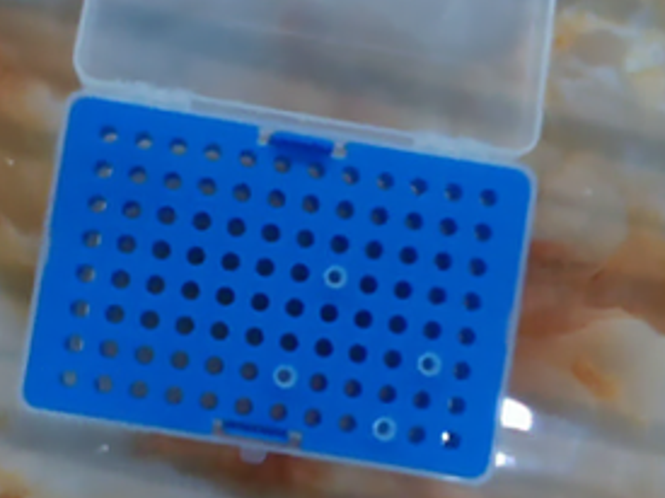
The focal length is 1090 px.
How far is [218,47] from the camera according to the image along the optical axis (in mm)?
315

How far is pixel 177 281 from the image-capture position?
27.6 centimetres

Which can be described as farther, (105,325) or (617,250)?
(617,250)

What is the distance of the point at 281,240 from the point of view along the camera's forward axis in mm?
282

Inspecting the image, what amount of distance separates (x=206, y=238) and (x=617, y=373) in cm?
13.0

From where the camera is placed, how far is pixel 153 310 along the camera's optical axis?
27.4 centimetres

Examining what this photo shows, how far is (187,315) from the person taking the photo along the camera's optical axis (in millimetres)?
276

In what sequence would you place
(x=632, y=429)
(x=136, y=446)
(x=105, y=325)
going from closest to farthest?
(x=105, y=325) < (x=136, y=446) < (x=632, y=429)

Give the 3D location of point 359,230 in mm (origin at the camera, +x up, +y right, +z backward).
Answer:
(5, 7, -285)

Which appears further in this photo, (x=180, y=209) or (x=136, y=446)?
(x=136, y=446)

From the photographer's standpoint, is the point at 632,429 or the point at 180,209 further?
the point at 632,429

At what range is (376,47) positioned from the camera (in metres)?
0.321

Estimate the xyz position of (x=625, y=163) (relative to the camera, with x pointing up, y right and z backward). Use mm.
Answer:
(25, 85, -330)

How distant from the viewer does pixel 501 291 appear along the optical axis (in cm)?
28.8

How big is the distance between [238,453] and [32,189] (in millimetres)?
95

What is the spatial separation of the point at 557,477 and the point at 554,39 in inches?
5.02

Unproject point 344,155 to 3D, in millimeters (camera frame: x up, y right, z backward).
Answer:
(24, 3, -289)

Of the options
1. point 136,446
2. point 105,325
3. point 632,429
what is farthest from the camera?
point 632,429

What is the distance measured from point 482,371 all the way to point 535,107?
8.5 cm

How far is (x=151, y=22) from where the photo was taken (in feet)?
1.028

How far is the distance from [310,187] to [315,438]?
0.065 meters

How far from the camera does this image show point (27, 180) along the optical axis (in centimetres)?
30.6
